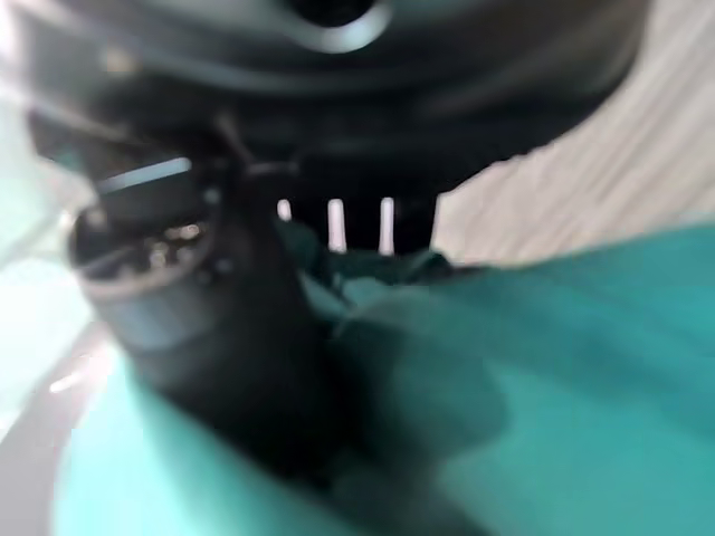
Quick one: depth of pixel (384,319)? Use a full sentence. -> Pixel (384,319) sits 2.8 in from the camera.
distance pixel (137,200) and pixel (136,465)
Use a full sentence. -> The distance of pixel (137,200) from pixel (136,465) is about 1.8 in.
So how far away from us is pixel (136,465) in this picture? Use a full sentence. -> The depth of pixel (136,465) is 2.3 in.
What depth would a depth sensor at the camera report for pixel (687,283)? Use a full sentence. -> Seen from the camera, pixel (687,283) lies at a depth of 2.9 in.
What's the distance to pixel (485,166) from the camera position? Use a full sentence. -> The distance between the camera and pixel (485,166) comes out to 2.6 in.
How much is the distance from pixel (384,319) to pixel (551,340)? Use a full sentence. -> The actual distance between pixel (384,319) and pixel (551,340) is close to 1.2 in.
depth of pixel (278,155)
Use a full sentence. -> Judging by eye, pixel (278,155) is 2.4 in from the camera.
